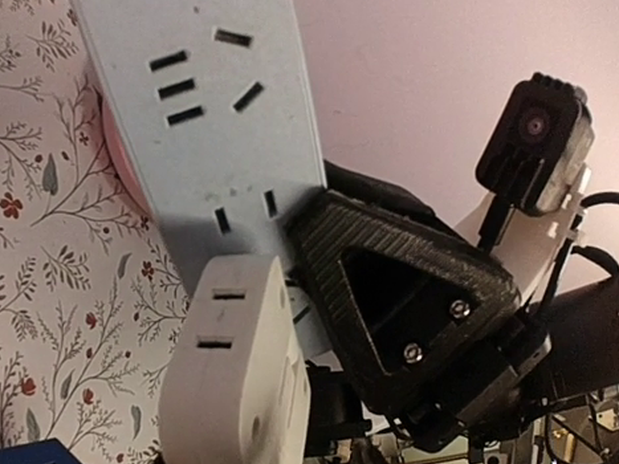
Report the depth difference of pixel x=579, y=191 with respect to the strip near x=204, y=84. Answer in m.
about 0.075 metres
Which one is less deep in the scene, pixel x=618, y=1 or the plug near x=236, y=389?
the plug near x=236, y=389
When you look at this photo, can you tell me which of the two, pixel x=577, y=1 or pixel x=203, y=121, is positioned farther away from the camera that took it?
pixel x=577, y=1
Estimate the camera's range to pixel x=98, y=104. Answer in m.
about 0.366 metres
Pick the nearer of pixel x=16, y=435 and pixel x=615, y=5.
pixel x=16, y=435
